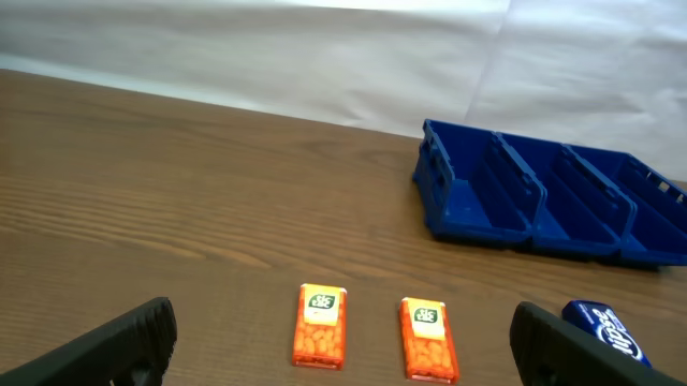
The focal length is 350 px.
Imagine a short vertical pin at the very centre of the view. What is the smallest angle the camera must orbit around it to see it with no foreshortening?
About 34 degrees.
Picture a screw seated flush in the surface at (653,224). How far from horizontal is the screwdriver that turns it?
About 3 degrees.
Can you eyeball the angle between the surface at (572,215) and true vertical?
About 4 degrees.
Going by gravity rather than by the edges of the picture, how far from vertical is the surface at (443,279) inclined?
About 90 degrees.
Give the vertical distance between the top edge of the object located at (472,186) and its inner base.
About 8.1 cm.
